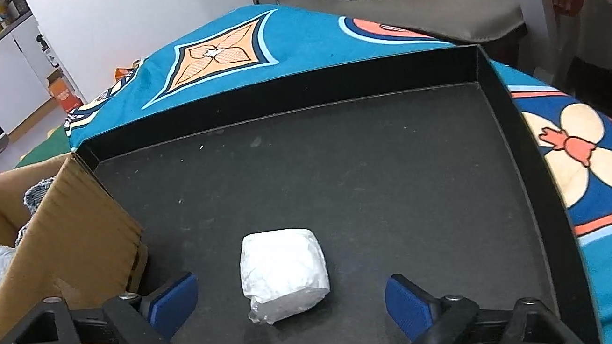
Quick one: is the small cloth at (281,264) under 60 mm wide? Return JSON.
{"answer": true}

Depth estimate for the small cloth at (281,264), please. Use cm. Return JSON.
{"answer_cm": 16.2}

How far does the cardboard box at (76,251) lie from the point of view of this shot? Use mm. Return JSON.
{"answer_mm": 157}

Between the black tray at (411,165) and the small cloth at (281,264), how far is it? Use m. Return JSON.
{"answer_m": 0.108}

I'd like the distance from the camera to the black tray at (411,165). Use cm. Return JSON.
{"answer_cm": 21.2}

